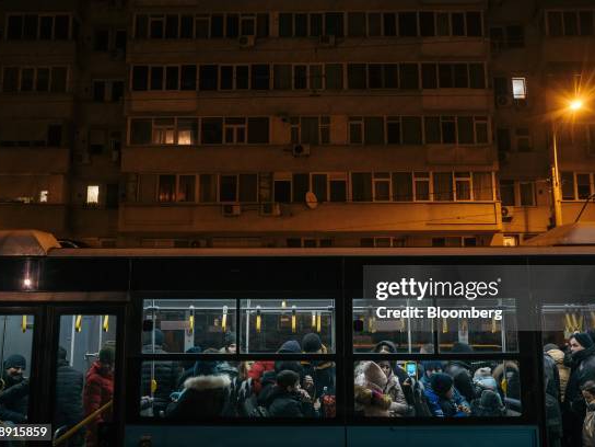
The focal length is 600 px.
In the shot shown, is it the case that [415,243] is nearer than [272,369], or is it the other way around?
[272,369]

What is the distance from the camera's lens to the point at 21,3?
2315 cm

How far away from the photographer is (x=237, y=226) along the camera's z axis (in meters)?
21.0

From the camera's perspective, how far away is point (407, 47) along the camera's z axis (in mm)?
21682

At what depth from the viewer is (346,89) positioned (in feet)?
70.6

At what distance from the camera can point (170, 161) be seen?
21.4 meters

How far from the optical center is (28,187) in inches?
869

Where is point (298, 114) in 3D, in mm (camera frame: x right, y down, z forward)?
(21, -3941, 21563)

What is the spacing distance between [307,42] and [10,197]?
12.3 metres

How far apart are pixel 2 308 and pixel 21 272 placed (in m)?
0.44

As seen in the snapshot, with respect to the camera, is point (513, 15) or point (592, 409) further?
point (513, 15)

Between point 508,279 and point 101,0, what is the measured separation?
2279cm

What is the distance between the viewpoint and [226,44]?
72.2ft

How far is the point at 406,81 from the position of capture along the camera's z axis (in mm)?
21636

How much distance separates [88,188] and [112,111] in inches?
127

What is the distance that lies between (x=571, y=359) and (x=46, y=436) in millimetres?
5808

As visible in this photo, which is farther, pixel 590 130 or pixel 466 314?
pixel 590 130

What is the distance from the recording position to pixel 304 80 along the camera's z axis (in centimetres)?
2186

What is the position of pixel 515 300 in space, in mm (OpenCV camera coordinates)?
(2423, 856, 6587)

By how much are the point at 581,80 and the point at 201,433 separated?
21.0 m

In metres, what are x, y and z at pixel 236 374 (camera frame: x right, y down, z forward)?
(-0.66, 1.64, 6.52)
